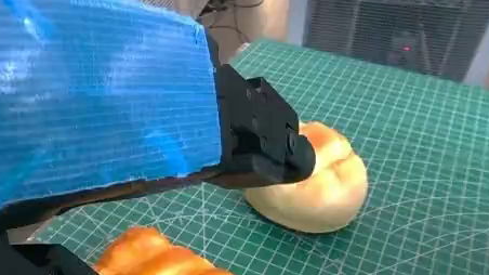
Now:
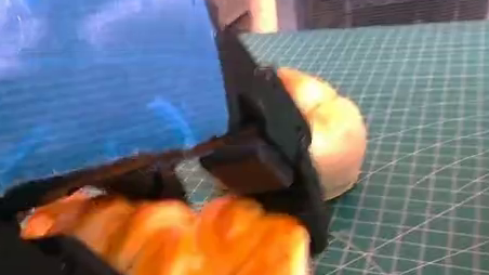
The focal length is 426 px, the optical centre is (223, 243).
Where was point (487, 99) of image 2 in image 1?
[459, 167]
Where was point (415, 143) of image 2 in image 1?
[400, 194]
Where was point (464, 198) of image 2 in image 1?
[426, 251]
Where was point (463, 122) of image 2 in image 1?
[438, 184]
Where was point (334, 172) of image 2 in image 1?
[338, 213]
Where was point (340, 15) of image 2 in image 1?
[349, 4]
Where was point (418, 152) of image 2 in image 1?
[400, 203]
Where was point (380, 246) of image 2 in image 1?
out of view
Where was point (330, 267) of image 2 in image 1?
out of view
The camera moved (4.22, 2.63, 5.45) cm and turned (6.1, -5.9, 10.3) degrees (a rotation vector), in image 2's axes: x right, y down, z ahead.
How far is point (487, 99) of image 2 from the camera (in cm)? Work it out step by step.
Same point in image 1: (459, 167)
Lens distortion: small
Without the rotation = (459, 167) rotated by (-6.1, 5.9, -10.3) degrees = (500, 163)
Disparity in y = 163 − 99 = 64 px
Pixels from centre = 163 − 243 = -80 px
Depth = (focal length × move down − pixels from centre × move ahead) / disparity = (426 × 2.63 − (-80) × 5.45) / 64 = (1120.38 − (-436)) / 64 = 1556.38 / 64 = 24.3 cm
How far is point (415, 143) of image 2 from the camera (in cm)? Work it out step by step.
Same point in image 1: (400, 194)
Lens distortion: small
Without the rotation = (400, 194) rotated by (-6.1, 5.9, -10.3) degrees = (443, 202)
Disparity in y = 202 − 143 = 59 px
Pixels from centre = 202 − 243 = -41 px
Depth = (focal length × move down − pixels from centre × move ahead) / disparity = (426 × 2.63 − (-41) × 5.45) / 59 = (1120.38 − (-223.45)) / 59 = 1343.83 / 59 = 22.8 cm
